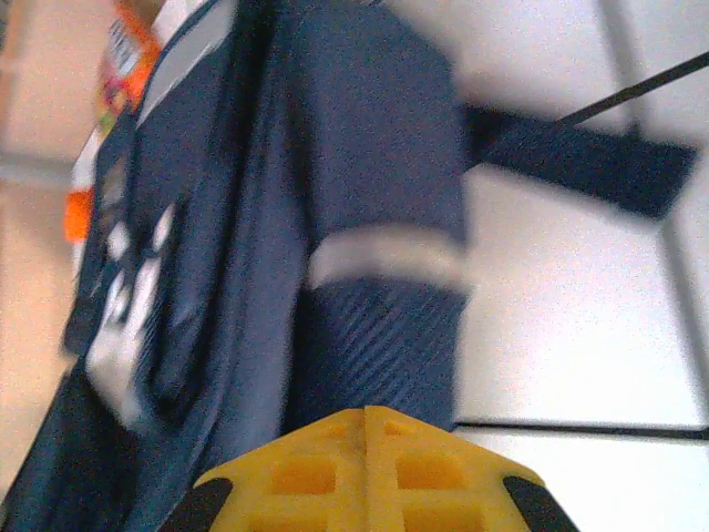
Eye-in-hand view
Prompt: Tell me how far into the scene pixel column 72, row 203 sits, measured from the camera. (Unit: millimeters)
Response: 498

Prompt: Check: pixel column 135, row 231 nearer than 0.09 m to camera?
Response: No

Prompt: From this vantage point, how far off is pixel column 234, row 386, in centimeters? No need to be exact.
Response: 13

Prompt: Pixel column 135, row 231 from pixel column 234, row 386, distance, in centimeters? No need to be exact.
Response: 13

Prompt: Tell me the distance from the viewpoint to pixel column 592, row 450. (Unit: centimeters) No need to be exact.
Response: 14

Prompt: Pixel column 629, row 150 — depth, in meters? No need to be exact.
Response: 0.13

